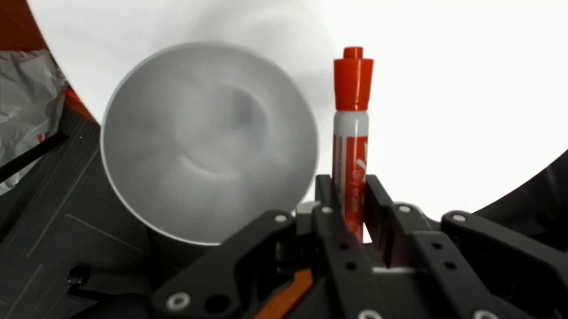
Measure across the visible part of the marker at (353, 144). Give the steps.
Physical size: about 1.5 cm
Edge pixels: (333, 143), (367, 145)
Size in the image = sqrt((367 - 333)^2 + (145 - 143)^2) = 34 px
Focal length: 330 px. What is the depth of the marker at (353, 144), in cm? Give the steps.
Distance = focal length * physical size / size in the image = 330 * 1.5 / 34 = 14.6 cm
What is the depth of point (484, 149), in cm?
36.2
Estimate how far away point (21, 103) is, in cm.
80.1
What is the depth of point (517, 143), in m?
0.362
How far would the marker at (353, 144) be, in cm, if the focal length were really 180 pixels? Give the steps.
Distance = focal length * physical size / size in the image = 180 * 1.5 / 34 = 7.9 cm
